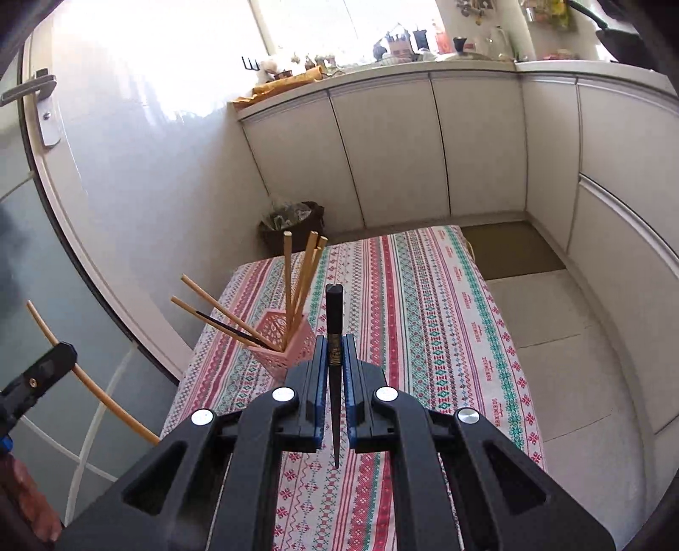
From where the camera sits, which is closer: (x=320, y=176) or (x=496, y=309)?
(x=496, y=309)

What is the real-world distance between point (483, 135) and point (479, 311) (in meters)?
0.856

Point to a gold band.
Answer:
(335, 347)

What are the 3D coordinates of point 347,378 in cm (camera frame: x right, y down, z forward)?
(0.5, 3.5, 9.0)

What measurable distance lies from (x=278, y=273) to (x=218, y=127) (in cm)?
67.1

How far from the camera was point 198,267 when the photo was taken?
0.711 metres

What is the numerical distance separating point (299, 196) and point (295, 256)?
572mm

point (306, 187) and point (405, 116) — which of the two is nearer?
point (405, 116)

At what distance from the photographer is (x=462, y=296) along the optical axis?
43.2 centimetres

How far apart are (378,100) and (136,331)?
1.051 m

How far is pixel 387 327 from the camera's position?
16.99 inches

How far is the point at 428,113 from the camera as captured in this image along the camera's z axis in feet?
2.697

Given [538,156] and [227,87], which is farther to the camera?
[227,87]

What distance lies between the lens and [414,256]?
21.79 inches

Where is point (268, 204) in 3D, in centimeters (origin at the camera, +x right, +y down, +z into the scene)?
(-31.2, -35.8, 116.3)

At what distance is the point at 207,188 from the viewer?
763mm

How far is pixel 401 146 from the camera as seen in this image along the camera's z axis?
93.2 centimetres

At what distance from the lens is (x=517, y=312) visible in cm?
70.2
